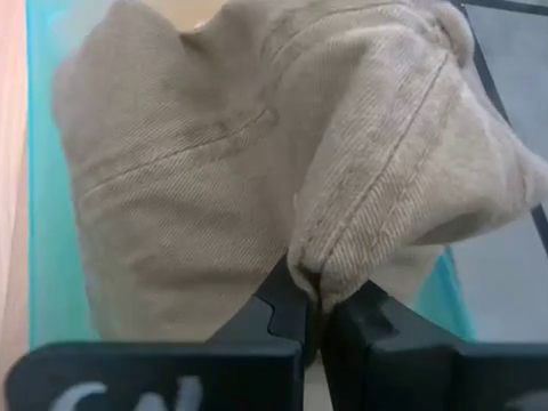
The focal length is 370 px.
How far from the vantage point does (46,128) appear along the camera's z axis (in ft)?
0.729

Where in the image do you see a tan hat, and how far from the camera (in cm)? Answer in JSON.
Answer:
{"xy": [233, 148], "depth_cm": 12.1}

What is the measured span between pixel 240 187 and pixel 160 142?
0.031 meters

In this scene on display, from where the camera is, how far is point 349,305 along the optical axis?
6.9 cm

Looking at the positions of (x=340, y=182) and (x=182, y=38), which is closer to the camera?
(x=340, y=182)

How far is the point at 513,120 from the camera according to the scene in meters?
1.628

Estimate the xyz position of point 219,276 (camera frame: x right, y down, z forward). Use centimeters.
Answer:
(-1.7, 2.3, 11.8)

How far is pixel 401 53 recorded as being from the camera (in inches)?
3.48

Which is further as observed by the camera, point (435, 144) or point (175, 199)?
point (175, 199)

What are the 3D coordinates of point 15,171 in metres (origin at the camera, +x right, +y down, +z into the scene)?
(-0.149, -0.019, 0.209)

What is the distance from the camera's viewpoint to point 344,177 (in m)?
0.082

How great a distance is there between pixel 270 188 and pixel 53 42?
217mm

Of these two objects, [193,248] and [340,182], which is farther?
[193,248]

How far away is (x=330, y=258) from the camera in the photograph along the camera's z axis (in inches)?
3.06

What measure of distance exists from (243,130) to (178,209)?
0.108 feet

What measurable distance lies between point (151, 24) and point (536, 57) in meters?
2.257

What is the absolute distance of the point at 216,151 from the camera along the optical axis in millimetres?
121

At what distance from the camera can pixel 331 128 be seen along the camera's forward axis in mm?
88
